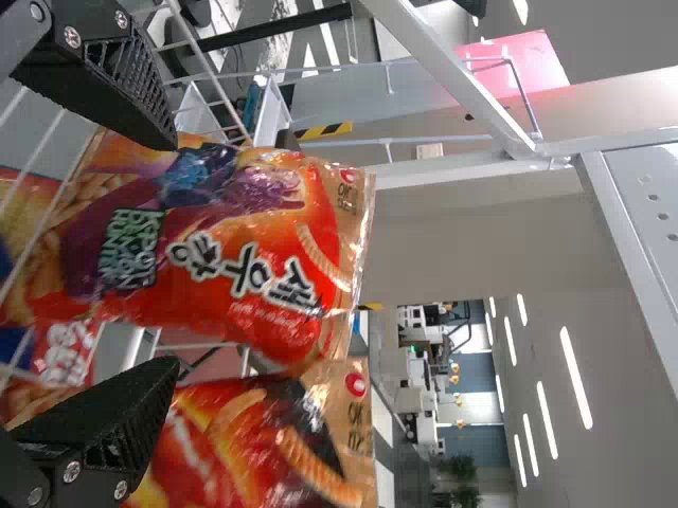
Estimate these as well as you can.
Let me check the distance from the spot at [572, 155] to the spot at [230, 212].
1: 249 mm
2: 101 mm
3: 158 mm

1

Let me check the distance from the spot at [550, 238] to the spot at [110, 340].
1: 1886 mm
2: 4511 mm
3: 2917 mm

1

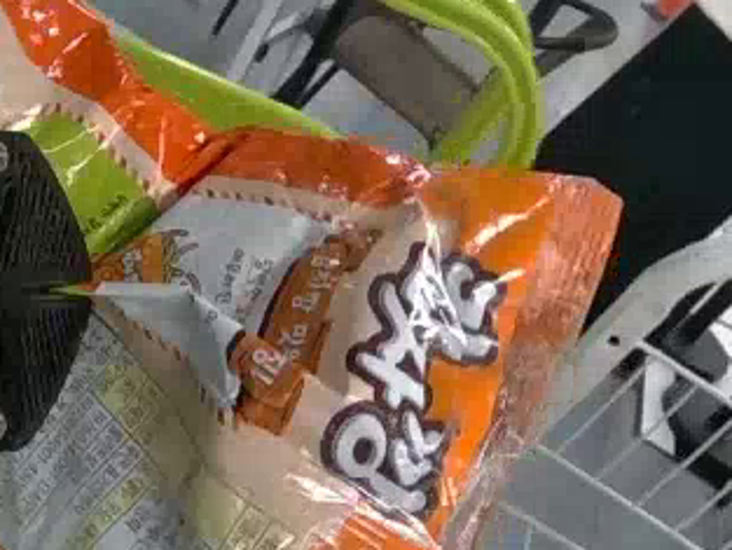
Let me check the distance from the spot at [719, 59] to the spot at [8, 389].
1: 1701 mm
2: 1119 mm

1

Let me check the distance from the spot at [47, 263] to the spot at [726, 167].
1: 1705 mm
2: 1013 mm

1

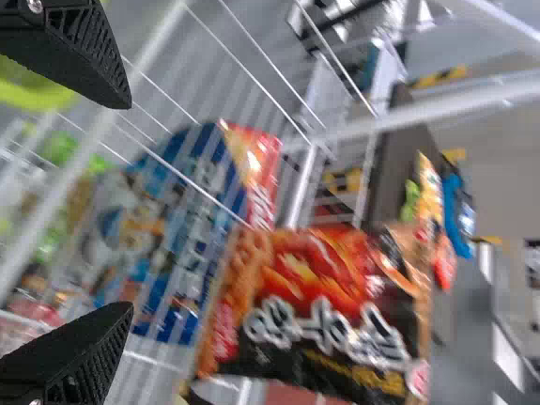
Let me check the distance from the spot at [20, 24] to the spot at [263, 240].
1: 292 mm
2: 174 mm

1

Let me check the distance from the spot at [486, 193] to the spot at [500, 19].
1: 855 mm
2: 8117 mm
3: 1811 mm
4: 3833 mm

3

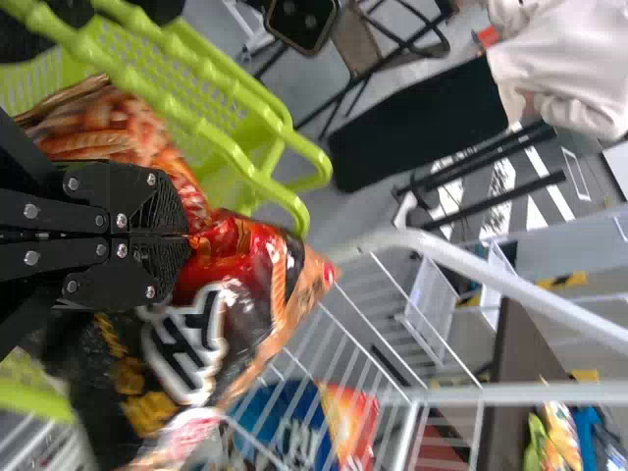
Let me check the distance from the spot at [247, 45] to the spot at [53, 20].
1: 1223 mm
2: 1825 mm

2

Let me check the distance from the spot at [47, 277] to the spot at [579, 107].
1: 2877 mm
2: 1608 mm

2

